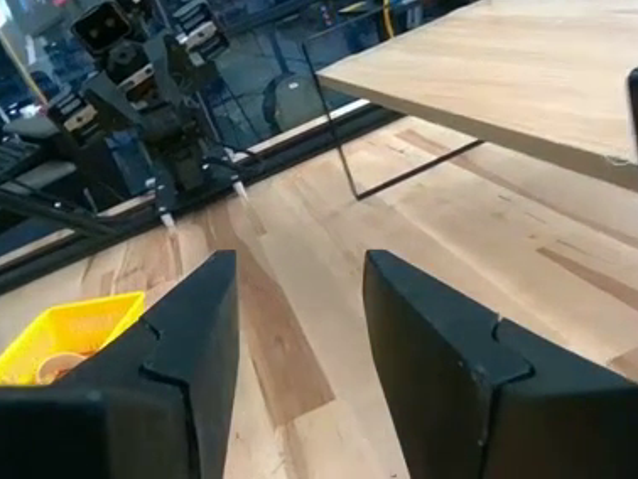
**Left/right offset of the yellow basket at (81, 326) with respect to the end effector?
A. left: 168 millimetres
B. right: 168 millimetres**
A

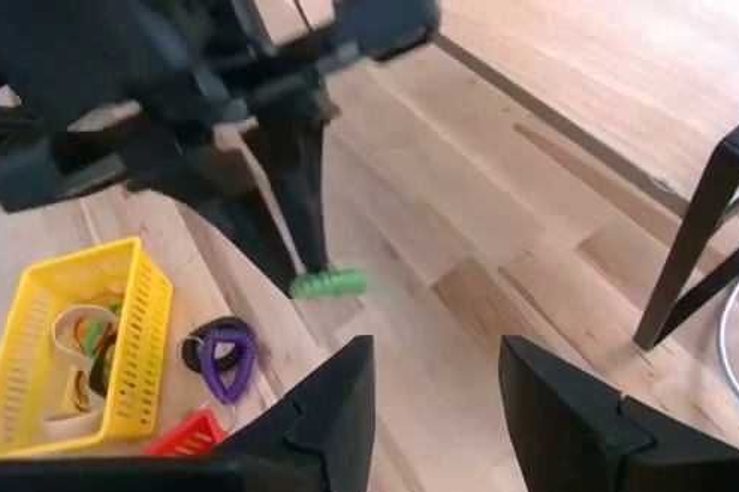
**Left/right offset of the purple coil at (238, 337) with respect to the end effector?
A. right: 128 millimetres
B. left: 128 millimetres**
B

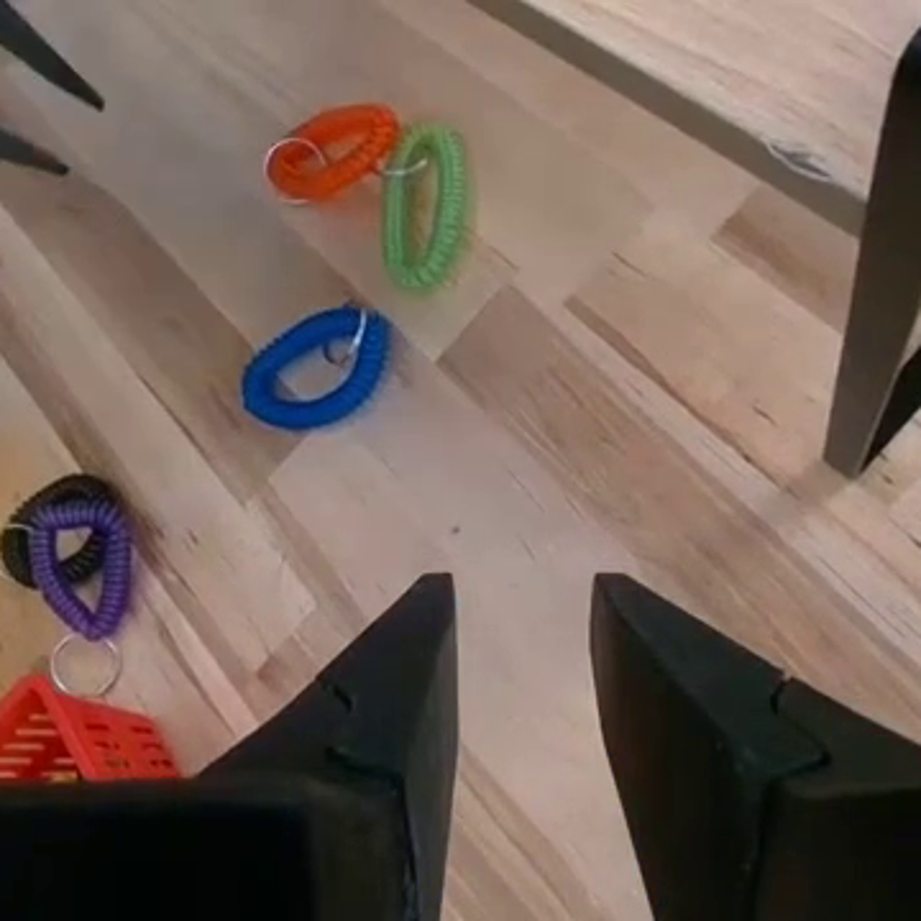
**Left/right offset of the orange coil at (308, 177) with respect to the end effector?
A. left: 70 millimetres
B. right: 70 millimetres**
A

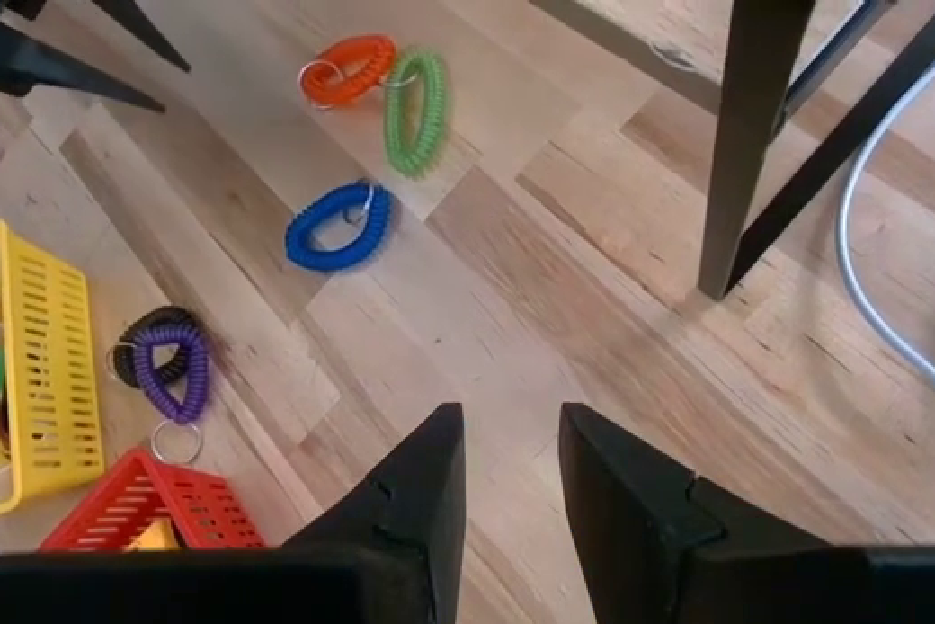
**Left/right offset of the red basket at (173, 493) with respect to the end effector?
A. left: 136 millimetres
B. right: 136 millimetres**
A

